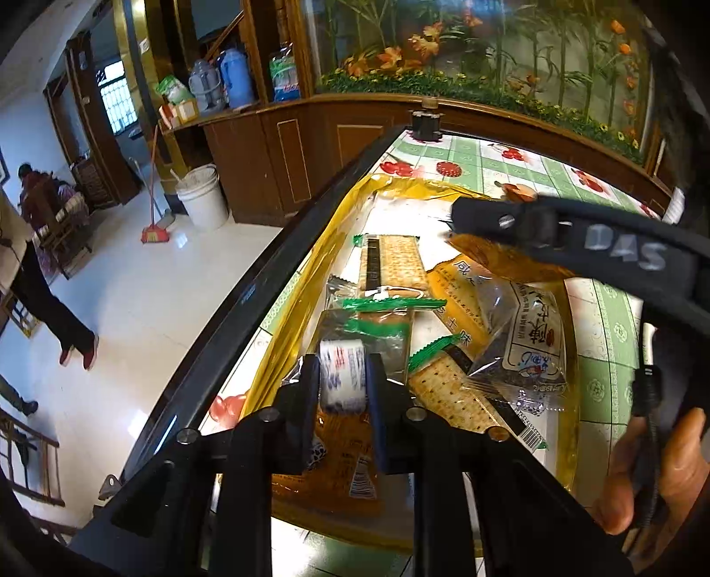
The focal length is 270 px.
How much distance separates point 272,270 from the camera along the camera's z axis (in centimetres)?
24.3

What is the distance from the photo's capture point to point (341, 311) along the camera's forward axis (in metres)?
0.172

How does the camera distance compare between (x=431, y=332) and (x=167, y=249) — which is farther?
(x=167, y=249)

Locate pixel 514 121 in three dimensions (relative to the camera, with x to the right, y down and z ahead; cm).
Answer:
(72.8, -71.9, 81.7)

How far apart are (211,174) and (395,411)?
6.022ft

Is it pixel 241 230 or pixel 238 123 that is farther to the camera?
pixel 241 230

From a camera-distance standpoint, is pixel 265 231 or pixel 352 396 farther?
pixel 265 231

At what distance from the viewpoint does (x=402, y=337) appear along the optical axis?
0.513 ft

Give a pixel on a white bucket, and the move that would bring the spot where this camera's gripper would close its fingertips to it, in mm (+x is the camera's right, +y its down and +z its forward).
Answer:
(202,195), offset (-880, -643, 1367)

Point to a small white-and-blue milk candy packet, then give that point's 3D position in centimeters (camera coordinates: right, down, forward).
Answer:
[342,370], at (0.0, 3.5, 11.8)

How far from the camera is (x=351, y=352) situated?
12.2 cm

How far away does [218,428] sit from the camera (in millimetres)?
151

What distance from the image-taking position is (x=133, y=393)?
3.077 feet

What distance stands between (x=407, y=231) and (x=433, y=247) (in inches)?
1.28

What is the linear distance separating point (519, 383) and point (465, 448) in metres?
0.085

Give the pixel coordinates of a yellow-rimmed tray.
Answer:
(310, 284)

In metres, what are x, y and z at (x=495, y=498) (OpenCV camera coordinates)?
(0.038, 0.051, 0.044)

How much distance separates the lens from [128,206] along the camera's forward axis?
240.2 centimetres

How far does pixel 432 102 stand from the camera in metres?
0.417

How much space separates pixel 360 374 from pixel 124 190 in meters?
3.674
